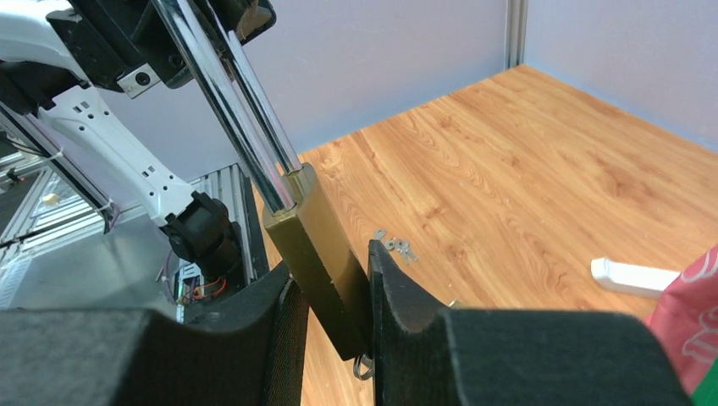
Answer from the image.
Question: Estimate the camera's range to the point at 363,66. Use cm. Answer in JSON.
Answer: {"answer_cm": 79.8}

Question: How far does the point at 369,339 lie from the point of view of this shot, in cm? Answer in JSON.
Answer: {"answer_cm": 11.1}

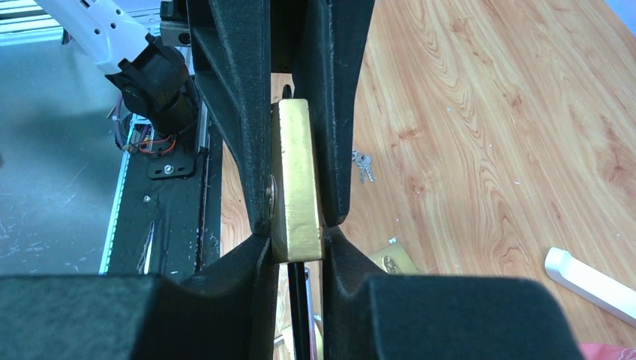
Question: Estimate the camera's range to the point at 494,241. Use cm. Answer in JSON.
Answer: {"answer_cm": 40.2}

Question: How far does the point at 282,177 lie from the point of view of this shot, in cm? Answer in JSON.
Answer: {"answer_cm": 9.2}

